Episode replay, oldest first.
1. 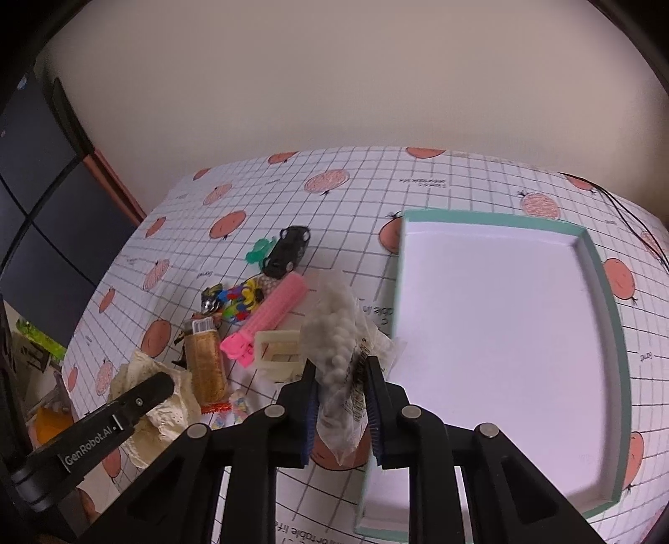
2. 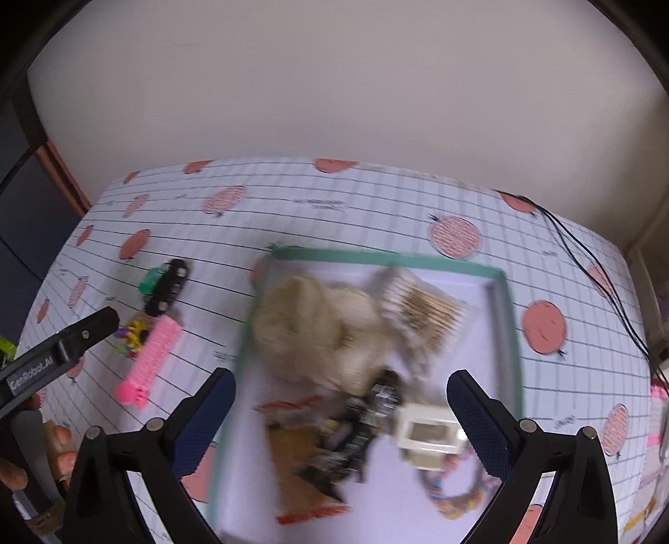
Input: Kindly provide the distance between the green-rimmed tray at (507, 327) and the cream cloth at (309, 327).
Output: 180 mm
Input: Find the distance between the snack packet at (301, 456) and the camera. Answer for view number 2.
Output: 158 mm
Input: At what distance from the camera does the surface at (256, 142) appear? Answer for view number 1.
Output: 550 mm
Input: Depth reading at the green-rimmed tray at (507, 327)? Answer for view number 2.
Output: 198 mm
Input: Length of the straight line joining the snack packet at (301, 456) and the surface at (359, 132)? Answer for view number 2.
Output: 413 mm
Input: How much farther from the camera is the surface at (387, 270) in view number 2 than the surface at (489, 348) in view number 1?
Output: 61 mm
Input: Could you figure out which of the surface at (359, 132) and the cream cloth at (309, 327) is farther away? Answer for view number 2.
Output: The surface at (359, 132)
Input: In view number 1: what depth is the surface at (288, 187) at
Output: 416 mm
